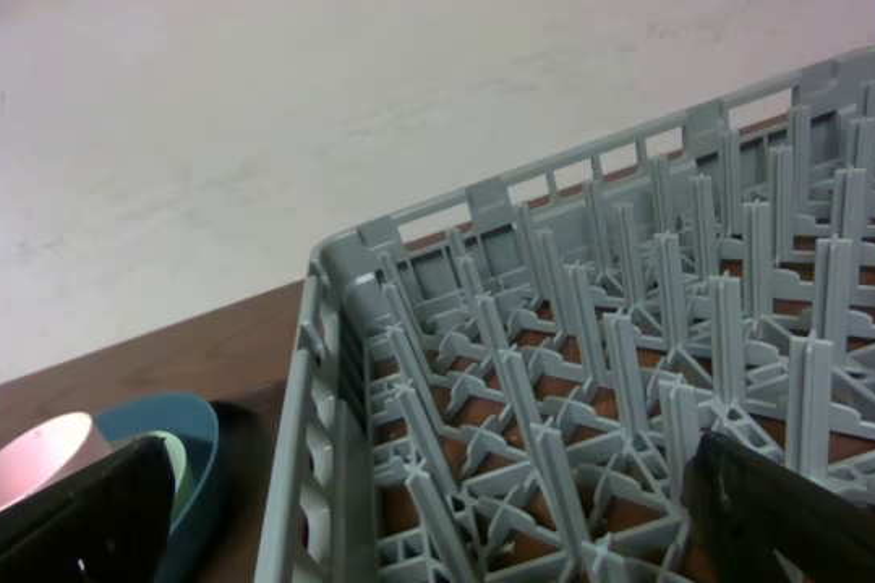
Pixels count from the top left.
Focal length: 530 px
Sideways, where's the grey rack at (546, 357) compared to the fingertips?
81 millimeters right.

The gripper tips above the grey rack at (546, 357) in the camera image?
No.

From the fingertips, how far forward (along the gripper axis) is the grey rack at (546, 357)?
About 225 millimeters.

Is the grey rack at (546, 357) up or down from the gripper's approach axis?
Down.

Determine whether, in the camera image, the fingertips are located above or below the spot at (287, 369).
Below.

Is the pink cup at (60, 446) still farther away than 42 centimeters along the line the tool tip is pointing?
No.

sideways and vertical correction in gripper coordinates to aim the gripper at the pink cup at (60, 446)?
223 millimeters left and 149 millimeters down.

